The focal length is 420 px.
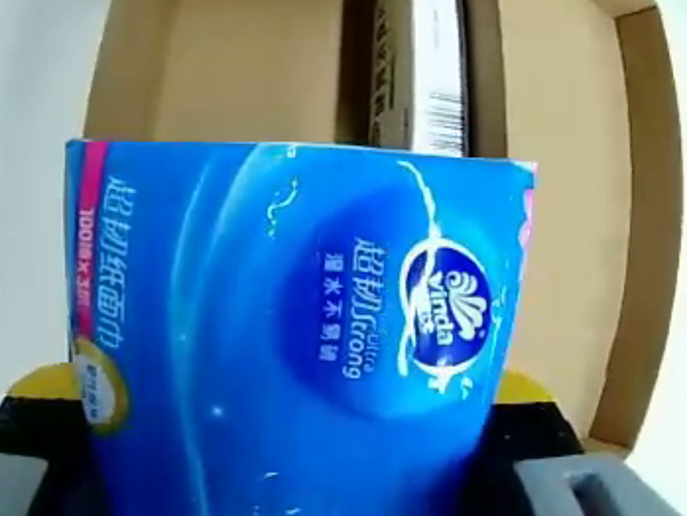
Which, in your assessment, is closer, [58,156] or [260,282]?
[260,282]

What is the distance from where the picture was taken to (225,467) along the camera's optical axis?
2.62 inches

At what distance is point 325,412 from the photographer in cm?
6.8

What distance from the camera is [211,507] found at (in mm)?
67

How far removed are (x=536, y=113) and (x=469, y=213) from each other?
0.400 ft

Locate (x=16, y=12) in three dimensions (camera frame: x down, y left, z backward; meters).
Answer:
(-0.148, 0.202, -0.165)

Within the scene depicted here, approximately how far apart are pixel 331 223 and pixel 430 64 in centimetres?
13.3

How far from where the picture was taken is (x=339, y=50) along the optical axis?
8.68 inches

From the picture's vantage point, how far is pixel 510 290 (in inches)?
2.96

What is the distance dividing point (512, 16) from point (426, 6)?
0.137ft

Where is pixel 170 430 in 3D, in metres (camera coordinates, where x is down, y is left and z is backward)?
(0.032, 0.028, -0.064)

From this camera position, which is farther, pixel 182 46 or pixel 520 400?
pixel 182 46

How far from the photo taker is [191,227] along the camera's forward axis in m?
0.063

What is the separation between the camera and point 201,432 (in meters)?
0.065

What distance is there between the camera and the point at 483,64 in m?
0.162

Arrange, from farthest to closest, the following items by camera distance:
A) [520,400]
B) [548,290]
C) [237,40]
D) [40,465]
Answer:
[237,40], [548,290], [520,400], [40,465]

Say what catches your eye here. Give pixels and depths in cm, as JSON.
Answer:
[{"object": "barcode", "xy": [445, 121], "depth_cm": 17.0}, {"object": "box", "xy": [233, 56], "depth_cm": 20.4}, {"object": "blue tissue pack", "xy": [292, 381], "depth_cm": 6.7}]

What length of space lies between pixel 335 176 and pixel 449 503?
0.072 metres
